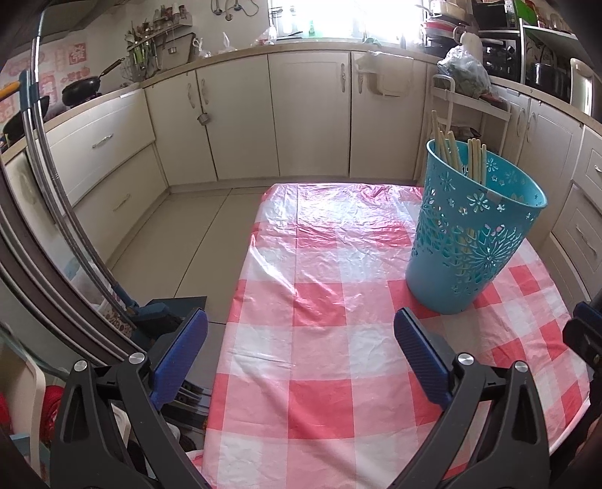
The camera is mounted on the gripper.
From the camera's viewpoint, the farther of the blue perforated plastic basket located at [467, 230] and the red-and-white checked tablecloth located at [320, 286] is the red-and-white checked tablecloth.
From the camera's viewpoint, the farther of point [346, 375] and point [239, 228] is point [239, 228].
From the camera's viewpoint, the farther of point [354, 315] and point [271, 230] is point [271, 230].
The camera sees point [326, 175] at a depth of 119.8 cm.
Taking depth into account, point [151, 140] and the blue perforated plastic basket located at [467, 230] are 143.5 cm apart.
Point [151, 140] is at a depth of 102.7 cm.
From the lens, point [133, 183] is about 96.6 cm away.
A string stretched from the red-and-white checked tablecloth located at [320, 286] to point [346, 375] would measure 10.7 cm.
